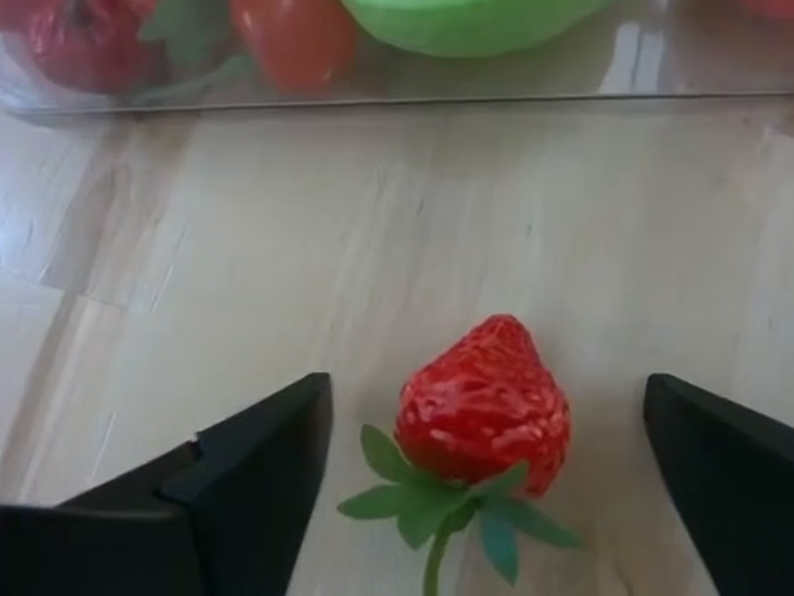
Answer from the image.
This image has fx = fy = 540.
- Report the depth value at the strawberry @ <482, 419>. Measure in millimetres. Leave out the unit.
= 87
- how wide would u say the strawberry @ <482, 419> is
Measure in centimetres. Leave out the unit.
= 2.6
